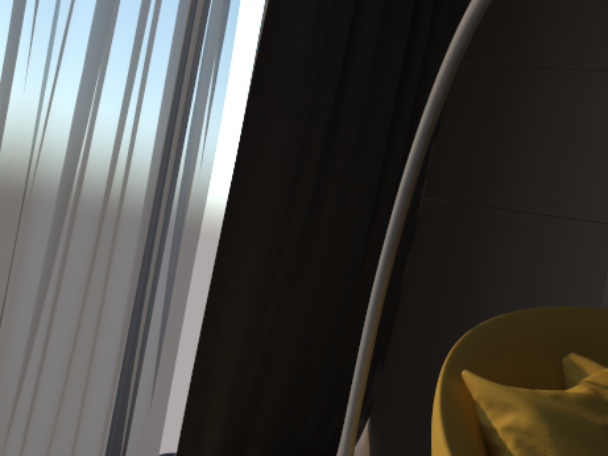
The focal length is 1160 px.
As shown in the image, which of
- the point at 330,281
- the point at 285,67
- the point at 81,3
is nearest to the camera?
the point at 81,3

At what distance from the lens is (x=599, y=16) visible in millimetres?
5389

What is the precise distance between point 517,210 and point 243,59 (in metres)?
1.55

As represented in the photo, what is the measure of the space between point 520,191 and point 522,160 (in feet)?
0.50

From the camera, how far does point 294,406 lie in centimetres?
508

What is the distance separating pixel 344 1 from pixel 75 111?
1348 mm

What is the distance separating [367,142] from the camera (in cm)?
508

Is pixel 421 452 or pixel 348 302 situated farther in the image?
pixel 421 452

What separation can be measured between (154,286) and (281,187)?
62cm

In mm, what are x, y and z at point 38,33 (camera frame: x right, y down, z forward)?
(-796, -584, 3582)

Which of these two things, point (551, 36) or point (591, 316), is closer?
point (591, 316)

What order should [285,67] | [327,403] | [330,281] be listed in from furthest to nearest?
[327,403]
[330,281]
[285,67]

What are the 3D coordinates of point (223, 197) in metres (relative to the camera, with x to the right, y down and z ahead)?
(-0.33, -0.13, 4.90)

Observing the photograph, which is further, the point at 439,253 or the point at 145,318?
the point at 439,253

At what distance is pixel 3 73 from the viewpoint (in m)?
3.41

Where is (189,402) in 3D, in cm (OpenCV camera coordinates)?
(-39, 60, 397)

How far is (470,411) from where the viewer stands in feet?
10.7

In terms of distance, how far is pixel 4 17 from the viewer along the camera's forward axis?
341 cm

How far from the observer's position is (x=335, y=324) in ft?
16.8

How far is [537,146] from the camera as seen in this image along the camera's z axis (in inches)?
216

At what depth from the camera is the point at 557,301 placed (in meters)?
5.31

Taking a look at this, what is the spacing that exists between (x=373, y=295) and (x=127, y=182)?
101 cm

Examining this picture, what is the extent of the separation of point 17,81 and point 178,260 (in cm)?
121
